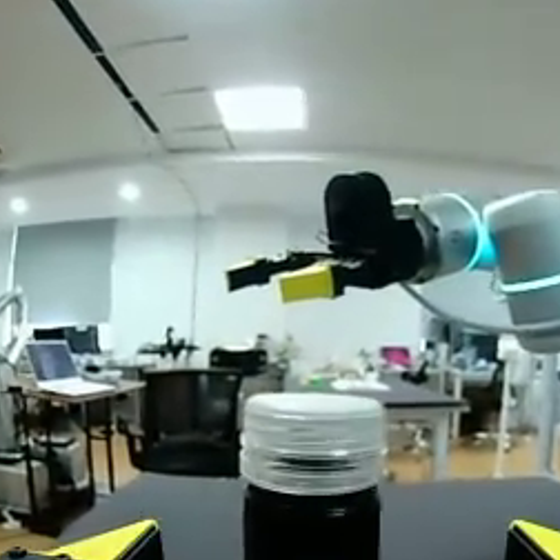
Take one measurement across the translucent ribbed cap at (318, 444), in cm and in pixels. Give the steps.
Physical span ≈ 3.7 cm
Endpoints: (243, 444), (385, 444)
Span in the image = 385 - 243 = 142 px
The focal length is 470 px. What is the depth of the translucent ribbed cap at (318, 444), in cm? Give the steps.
Distance from the camera = focal length × physical span / span in the image = 470 × 3.7 / 142 = 12.2 cm
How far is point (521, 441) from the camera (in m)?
4.173
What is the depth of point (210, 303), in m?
3.816
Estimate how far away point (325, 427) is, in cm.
11.5
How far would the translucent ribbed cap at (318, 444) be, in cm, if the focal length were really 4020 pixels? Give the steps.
Distance from the camera = focal length × physical span / span in the image = 4020 × 3.7 / 142 = 104.7 cm
